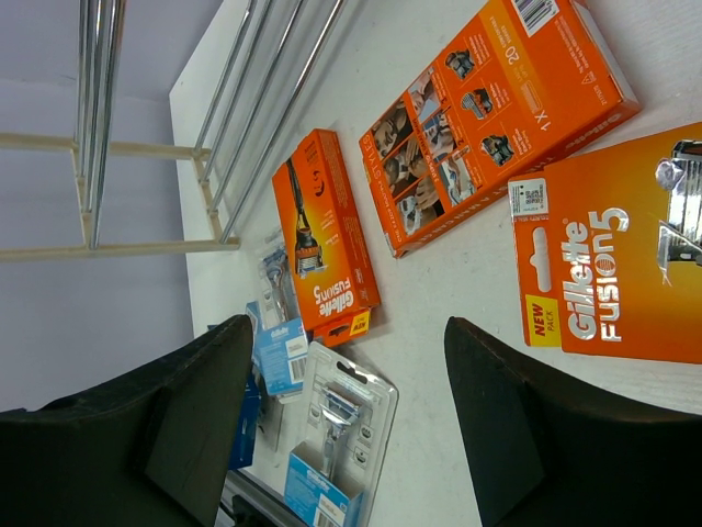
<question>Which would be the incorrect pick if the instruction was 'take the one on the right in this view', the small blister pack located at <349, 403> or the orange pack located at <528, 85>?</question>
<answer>the small blister pack</answer>
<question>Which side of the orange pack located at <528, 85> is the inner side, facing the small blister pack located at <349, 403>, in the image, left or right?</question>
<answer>left</answer>
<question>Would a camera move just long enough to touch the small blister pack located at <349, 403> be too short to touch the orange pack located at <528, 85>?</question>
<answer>no</answer>
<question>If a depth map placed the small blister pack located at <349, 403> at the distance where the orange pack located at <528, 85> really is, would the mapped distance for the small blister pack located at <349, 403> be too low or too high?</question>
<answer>too low</answer>
